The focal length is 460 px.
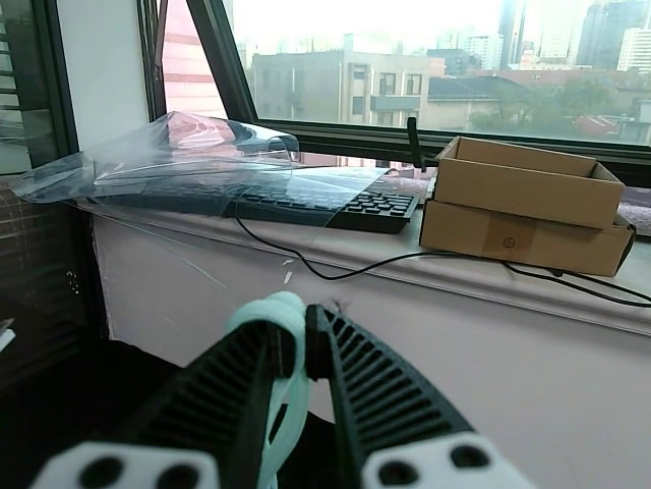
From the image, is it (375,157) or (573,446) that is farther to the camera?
(375,157)

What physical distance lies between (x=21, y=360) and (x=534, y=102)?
3.296ft

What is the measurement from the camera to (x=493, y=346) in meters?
0.51

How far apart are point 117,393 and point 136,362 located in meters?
0.09

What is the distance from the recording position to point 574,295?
459 mm

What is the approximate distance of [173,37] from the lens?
3.061 feet

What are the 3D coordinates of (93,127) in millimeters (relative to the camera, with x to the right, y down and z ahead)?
(-423, -199, 855)

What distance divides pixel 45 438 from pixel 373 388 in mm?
745

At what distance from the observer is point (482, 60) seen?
0.81 m

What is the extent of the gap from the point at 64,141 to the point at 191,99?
28.0 cm

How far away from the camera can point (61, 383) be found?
2.584 ft

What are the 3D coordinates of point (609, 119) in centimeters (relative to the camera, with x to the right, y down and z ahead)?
(47.6, -19.2, 76.8)

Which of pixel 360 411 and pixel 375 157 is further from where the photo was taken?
pixel 375 157

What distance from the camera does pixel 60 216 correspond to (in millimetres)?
831

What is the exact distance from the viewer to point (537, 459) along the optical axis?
1.725ft

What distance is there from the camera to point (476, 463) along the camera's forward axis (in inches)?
3.06
